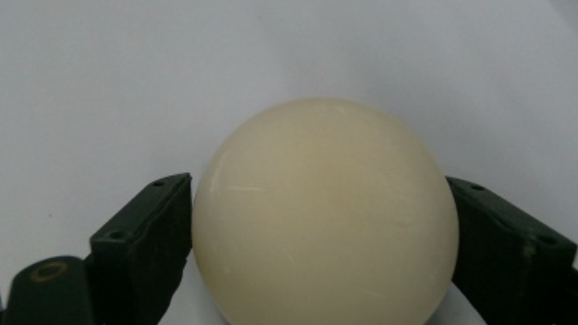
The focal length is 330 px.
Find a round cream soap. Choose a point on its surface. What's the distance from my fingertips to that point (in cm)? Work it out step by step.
Where the fingertips would meet: at (304, 193), depth: about 11.2 cm
Round cream soap: at (325, 229), depth: about 6.7 cm
Ahead = object depth - fingertip depth = 6.7 - 11.2 = -4.5 cm
Right of the fingertips: about 0.1 cm
Down from the fingertips: about 0.4 cm
Distance = sqrt(ahead^2 + right^2 + down^2) = sqrt((-4.5)^2 + 0.1^2 + 0.4^2) = 4.5 cm
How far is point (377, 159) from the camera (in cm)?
7.2
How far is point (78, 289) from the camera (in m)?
0.056
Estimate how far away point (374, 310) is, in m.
0.064
